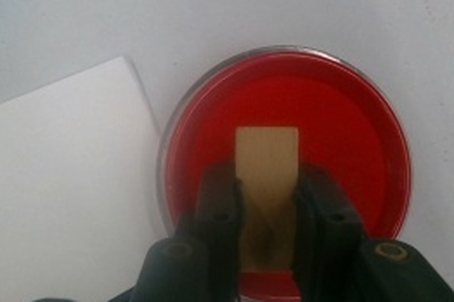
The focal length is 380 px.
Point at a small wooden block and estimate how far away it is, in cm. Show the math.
Pixel: (265, 144)
Endpoints: (266, 127), (266, 269)
Apparent size = 269 - 127 = 142 px
Actual size ~ 3.5 cm
Distance = focal length * actual size / apparent size = 380 * 3.5 / 142 = 9.4 cm
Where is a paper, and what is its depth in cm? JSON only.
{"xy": [14, 214], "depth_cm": 11.8}
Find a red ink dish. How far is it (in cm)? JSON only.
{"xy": [281, 85], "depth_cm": 11.4}
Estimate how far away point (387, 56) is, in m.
0.13
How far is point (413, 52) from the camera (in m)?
0.13
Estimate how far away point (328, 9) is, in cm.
12.9
